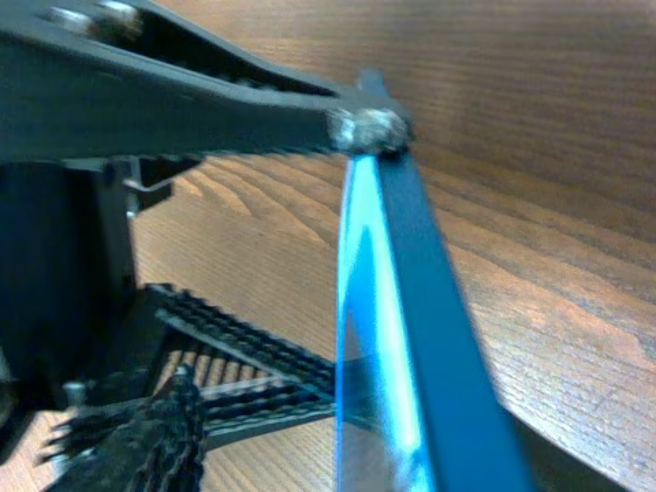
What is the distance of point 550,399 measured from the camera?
0.202 metres

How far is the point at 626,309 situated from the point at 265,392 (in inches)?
6.29

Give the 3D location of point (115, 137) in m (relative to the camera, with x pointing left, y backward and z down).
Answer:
(0.030, -0.060, -0.015)

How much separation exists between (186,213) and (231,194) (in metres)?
0.053

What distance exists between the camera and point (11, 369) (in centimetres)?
8.0

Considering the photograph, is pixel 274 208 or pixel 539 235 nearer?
pixel 539 235

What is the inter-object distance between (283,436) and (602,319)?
18.3 cm

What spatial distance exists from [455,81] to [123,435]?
253 millimetres

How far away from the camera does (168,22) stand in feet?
0.291

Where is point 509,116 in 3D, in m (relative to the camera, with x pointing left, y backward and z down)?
(-0.094, -0.239, -0.068)

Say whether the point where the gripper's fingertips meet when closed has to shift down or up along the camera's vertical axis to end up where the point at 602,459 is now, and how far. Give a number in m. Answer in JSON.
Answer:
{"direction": "down", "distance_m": 0.052}

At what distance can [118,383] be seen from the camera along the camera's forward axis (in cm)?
11.9

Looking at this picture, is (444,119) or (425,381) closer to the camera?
(425,381)

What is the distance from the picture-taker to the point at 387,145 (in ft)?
0.261

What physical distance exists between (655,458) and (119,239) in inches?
8.34

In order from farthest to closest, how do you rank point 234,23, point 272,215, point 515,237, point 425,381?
point 234,23, point 272,215, point 515,237, point 425,381

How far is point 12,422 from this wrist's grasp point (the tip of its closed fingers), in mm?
73

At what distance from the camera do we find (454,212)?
0.244 meters

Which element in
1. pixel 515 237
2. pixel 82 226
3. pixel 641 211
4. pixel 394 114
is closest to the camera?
pixel 394 114

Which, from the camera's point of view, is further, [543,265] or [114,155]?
[543,265]

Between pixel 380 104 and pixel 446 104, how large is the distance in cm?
19.1

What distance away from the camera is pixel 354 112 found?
0.253 feet

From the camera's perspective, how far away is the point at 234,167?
34.8cm

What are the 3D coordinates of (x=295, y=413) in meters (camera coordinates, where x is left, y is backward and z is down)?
(0.009, -0.122, 0.046)

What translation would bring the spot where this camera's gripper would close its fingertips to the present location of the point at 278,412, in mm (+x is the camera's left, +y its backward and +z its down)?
(6, -27, 11)

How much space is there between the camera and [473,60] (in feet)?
0.844

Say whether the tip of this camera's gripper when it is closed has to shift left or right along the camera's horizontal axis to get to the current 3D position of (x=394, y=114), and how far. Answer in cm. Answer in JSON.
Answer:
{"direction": "right", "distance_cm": 2.0}
